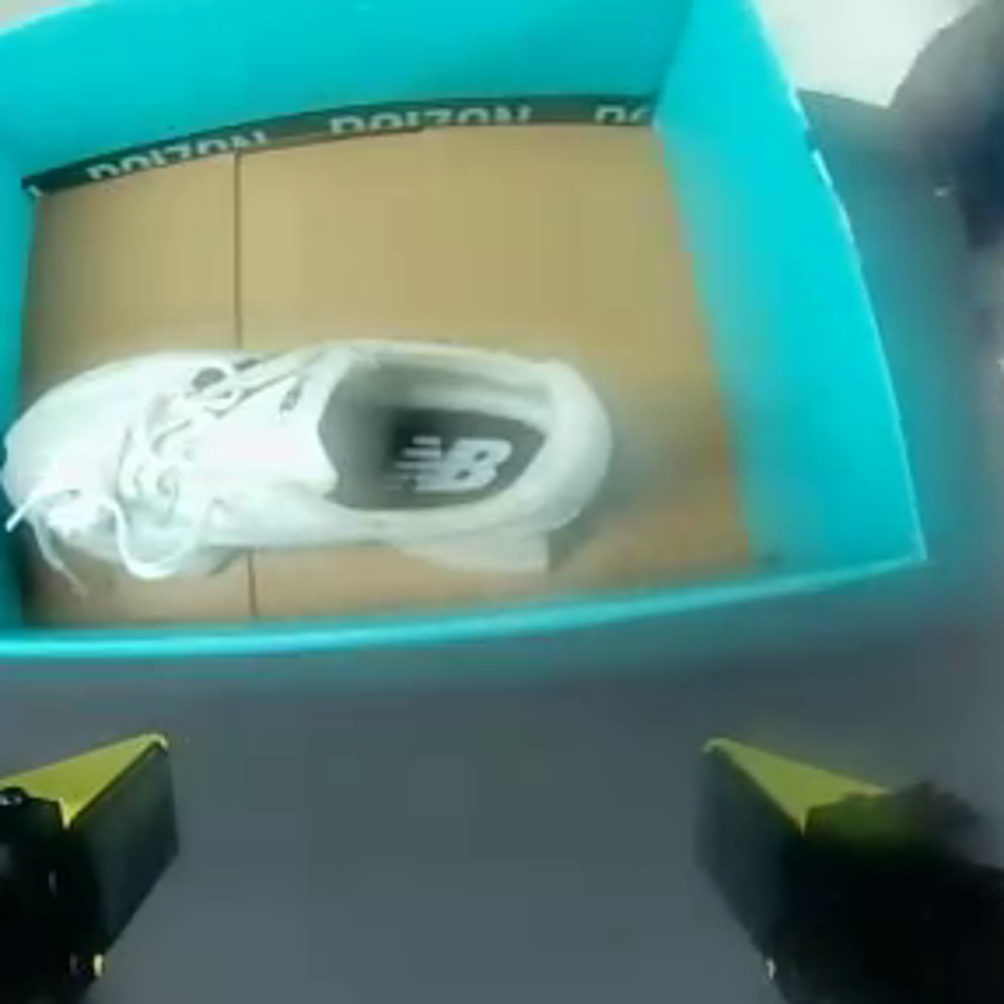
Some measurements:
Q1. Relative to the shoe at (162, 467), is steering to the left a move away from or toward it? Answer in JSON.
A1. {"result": "toward"}

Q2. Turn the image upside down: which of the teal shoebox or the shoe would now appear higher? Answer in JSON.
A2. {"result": "the shoe"}

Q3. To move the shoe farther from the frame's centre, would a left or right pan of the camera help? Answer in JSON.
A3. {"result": "right"}

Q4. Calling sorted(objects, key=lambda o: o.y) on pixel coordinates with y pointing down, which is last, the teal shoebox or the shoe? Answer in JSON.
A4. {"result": "the shoe"}

